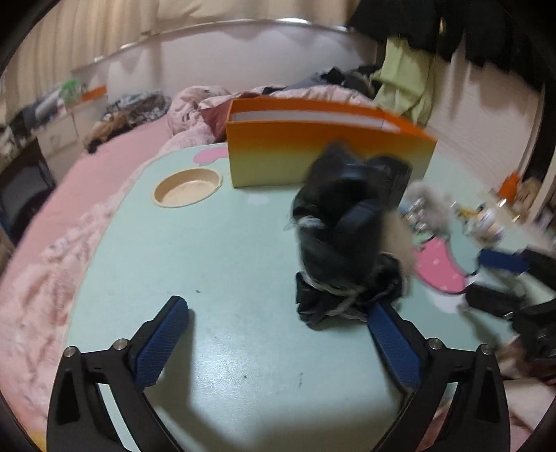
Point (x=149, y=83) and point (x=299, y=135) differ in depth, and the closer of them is point (x=299, y=135).
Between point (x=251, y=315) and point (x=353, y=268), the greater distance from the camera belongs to point (x=251, y=315).
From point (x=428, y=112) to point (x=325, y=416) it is 1269 millimeters.
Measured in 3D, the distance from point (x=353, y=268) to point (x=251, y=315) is 64 millimeters.
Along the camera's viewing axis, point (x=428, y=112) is 772 millimeters out.
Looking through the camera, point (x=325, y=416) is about 72 millimeters away.
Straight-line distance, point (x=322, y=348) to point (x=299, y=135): 159 millimeters.
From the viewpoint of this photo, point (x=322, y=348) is 99 millimeters away.
